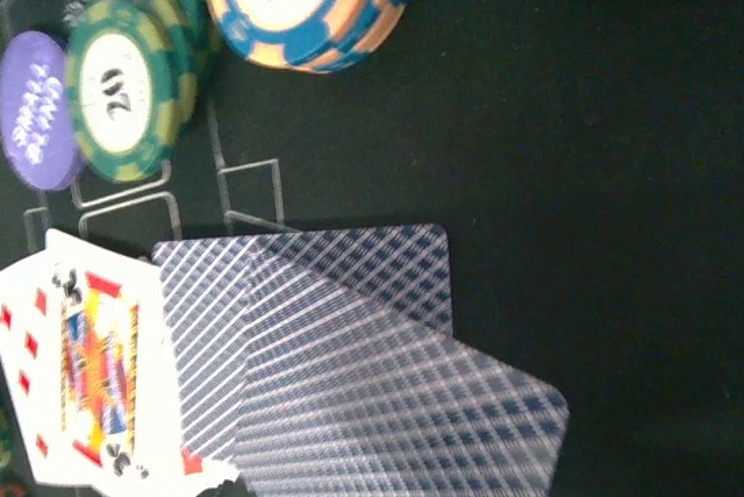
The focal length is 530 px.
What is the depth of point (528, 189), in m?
0.095
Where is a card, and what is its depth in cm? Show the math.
Position in the image: (22, 302)
Endpoints: (13, 264), (68, 484)
Size in the image = √((68 − 13)² + (484 − 264)²) = 227 px
Actual size ≈ 8.6 cm
Depth = focal length × actual size / size in the image = 530 × 8.6 / 227 = 20.1 cm
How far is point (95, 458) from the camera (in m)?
0.187
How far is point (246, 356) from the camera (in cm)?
12.8
